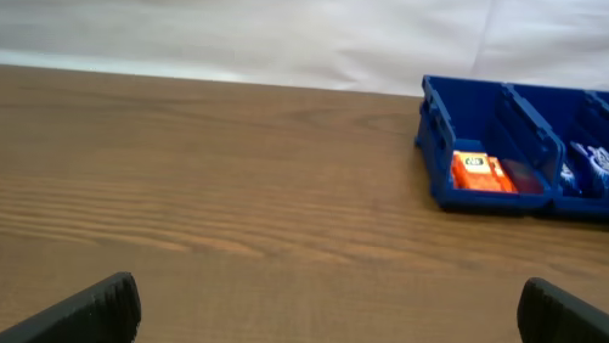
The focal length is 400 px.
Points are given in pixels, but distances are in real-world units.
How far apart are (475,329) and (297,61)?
43.9 cm

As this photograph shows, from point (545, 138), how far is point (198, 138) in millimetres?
371

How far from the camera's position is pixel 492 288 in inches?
12.09

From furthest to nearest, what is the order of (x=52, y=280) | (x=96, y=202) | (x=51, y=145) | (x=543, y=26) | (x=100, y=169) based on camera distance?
(x=543, y=26)
(x=51, y=145)
(x=100, y=169)
(x=96, y=202)
(x=52, y=280)

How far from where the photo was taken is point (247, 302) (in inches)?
11.47

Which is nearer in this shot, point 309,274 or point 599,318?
point 599,318

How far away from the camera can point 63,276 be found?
0.997 feet

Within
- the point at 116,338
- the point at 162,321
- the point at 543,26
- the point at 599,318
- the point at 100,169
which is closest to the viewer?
the point at 599,318

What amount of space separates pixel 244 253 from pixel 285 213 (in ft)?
0.20

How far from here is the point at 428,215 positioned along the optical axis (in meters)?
0.38

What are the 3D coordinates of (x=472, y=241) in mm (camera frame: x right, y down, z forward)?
(151, 63, 349)

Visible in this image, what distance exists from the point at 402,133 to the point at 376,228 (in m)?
0.19

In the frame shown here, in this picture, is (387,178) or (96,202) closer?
(96,202)

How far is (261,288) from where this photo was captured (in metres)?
0.30

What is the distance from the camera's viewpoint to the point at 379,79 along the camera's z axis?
589mm

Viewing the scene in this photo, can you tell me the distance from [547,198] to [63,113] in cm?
56.1

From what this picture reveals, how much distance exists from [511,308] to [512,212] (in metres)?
0.12

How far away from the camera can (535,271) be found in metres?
0.32

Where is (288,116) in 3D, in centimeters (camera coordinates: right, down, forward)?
(-2.1, -7.5, 53.3)

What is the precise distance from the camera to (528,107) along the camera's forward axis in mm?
394

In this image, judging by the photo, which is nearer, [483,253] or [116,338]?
[116,338]

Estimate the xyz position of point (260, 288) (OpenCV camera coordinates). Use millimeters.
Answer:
(-32, 88, 301)

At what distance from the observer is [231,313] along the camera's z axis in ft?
0.93
